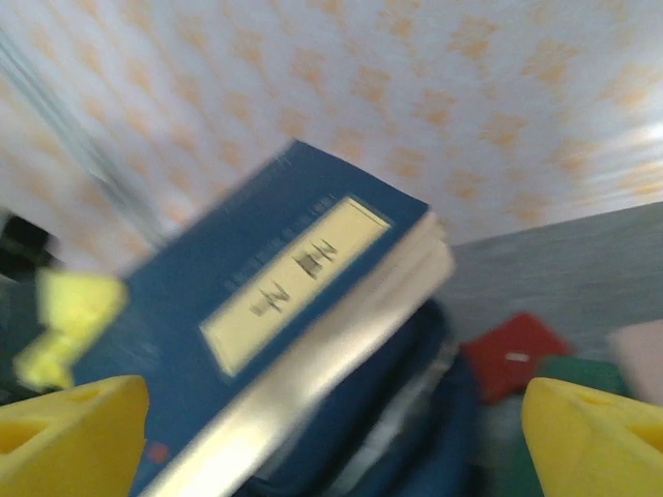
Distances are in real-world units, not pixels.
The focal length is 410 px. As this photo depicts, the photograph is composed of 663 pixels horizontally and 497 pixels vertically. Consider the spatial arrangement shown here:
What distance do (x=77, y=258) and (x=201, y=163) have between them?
0.295 m

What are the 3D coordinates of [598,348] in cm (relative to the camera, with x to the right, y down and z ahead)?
(26.1, 10.3, 39.9)

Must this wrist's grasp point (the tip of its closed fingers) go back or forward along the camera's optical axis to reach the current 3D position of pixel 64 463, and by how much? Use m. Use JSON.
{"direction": "back", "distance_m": 0.027}

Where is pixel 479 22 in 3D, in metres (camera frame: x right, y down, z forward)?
(0.168, -0.262, 0.471)

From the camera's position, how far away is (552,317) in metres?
0.454

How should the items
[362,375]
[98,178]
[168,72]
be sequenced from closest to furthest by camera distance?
[362,375] → [168,72] → [98,178]

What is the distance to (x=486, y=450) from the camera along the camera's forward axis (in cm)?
36.8

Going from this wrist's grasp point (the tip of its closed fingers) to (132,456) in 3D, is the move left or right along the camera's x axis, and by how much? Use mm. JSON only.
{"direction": "left", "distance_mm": 45}

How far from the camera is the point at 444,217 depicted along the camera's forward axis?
0.643 metres

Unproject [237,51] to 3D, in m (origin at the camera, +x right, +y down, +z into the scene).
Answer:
(-0.144, -0.284, 0.590)

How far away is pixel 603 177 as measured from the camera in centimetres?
52.8

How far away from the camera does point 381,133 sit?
594 millimetres

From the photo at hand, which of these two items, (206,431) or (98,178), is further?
(98,178)

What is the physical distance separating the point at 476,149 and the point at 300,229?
1.446 ft

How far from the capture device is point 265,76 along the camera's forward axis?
1.966 feet

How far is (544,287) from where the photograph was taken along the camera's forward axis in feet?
1.624

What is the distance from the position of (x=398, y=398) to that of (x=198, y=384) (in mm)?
249

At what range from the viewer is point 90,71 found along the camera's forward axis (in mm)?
699

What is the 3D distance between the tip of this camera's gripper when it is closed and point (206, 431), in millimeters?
89

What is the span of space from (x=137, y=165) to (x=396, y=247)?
775mm

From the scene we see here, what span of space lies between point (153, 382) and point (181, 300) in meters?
0.041

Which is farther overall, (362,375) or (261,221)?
(362,375)

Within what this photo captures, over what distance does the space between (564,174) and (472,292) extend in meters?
0.201

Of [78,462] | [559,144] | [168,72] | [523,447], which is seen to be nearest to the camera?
[78,462]

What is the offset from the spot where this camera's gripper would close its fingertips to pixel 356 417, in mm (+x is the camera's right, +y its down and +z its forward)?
(20, 129, 291)

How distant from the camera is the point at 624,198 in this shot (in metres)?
0.534
